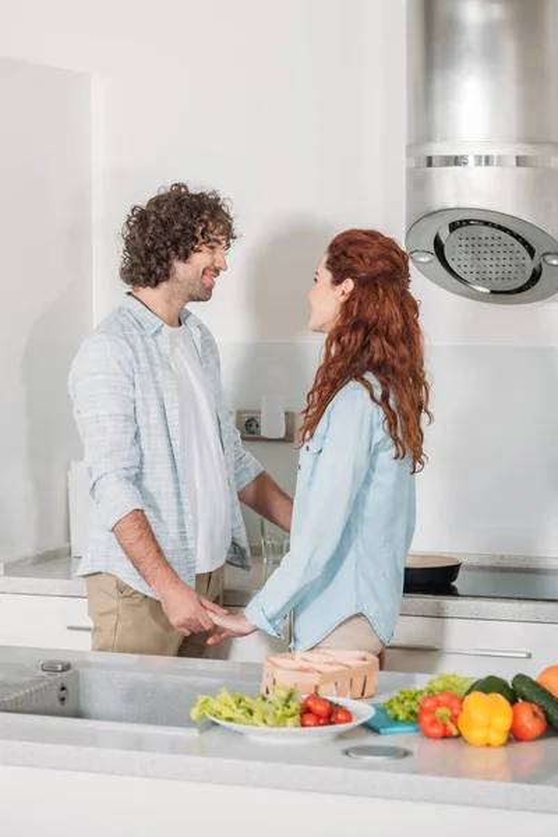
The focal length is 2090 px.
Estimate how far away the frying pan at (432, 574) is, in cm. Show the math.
Edges: (404, 574), (459, 574)
True size ≈ 12.2 cm
Size in pixels = 459 - 404 = 55 px
Distance = focal length * true size / size in pixels = 2090 * 12.2 / 55 = 463.6 cm
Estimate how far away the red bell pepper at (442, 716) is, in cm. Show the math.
Edges: (440, 692), (440, 739)
True size ≈ 7.1 cm
Size in pixels = 739 - 692 = 47 px
Distance = focal length * true size / size in pixels = 2090 * 7.1 / 47 = 315.7 cm
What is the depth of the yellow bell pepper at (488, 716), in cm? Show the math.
Edges: (480, 692), (480, 747)
True size ≈ 8.2 cm
Size in pixels = 747 - 692 = 55 px
Distance = focal length * true size / size in pixels = 2090 * 8.2 / 55 = 311.6 cm
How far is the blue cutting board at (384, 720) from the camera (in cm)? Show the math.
Edges: (374, 707), (419, 730)
True size ≈ 7.7 cm
Size in pixels = sqrt((419 - 374)^2 + (730 - 707)^2) = 51 px
Distance = focal length * true size / size in pixels = 2090 * 7.7 / 51 = 315.5 cm
